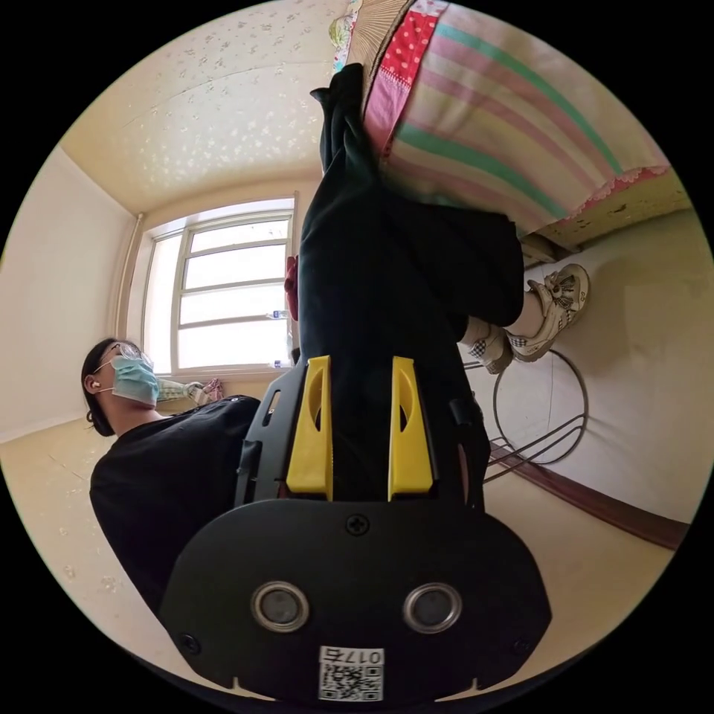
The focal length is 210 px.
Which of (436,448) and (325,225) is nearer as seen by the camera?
(436,448)

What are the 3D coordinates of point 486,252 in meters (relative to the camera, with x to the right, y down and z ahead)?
(0.215, -0.185, 0.276)

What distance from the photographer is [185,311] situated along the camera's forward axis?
1.74m

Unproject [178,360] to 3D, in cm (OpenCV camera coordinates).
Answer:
(-186.2, -4.4, 171.9)

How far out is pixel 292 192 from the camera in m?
1.64

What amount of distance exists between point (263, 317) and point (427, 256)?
1875mm

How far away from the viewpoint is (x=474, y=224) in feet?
0.88

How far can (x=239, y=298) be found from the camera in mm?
1818

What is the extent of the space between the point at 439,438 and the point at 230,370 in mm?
2053

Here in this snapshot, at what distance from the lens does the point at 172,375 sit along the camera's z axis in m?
1.63

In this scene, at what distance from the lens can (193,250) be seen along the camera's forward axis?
67.91 inches

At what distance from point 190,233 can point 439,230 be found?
2.83 metres

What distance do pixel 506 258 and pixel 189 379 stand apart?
2.26 m

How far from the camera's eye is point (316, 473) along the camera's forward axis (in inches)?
2.46

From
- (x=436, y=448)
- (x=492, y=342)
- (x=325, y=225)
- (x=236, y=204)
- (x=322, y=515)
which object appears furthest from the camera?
(x=236, y=204)

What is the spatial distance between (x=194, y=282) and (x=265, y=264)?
2.741ft

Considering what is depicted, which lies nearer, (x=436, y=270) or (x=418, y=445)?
(x=418, y=445)

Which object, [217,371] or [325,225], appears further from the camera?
[217,371]

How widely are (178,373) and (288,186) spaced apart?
2.24 meters

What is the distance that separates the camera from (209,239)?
175.0 centimetres

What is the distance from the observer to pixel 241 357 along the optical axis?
5.975 ft

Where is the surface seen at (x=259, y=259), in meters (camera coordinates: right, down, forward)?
(-0.976, -1.070, 1.838)

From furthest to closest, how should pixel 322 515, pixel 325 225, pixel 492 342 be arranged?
pixel 492 342 → pixel 325 225 → pixel 322 515
